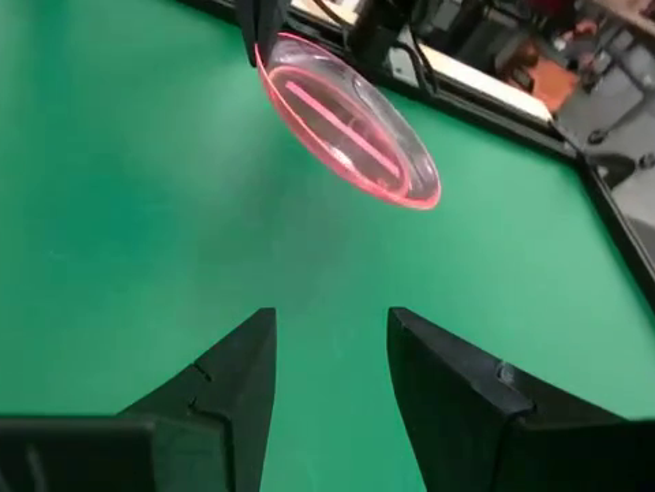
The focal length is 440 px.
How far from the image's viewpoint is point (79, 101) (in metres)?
0.311

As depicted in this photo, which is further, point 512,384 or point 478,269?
point 478,269

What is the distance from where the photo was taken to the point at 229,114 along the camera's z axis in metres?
0.382

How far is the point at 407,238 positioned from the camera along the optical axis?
1.290 ft

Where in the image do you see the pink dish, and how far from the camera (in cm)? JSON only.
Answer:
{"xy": [352, 122], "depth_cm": 29.8}

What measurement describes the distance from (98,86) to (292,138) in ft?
0.540

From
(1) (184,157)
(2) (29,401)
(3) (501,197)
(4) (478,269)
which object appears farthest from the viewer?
(3) (501,197)

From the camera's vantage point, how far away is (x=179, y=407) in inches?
2.29

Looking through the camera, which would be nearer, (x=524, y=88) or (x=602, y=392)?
(x=602, y=392)

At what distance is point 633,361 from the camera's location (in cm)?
44.2

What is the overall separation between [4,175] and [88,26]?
185mm

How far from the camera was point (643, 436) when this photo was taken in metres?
0.041

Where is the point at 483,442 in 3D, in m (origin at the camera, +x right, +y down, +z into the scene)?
(0.022, 0.028, 0.066)

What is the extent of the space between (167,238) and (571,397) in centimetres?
25.5

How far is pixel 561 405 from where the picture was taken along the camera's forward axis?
64 millimetres

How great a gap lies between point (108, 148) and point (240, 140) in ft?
0.356

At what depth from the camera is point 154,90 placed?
0.355 metres

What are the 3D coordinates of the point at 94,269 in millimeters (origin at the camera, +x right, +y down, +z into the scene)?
(-135, 14, 245)
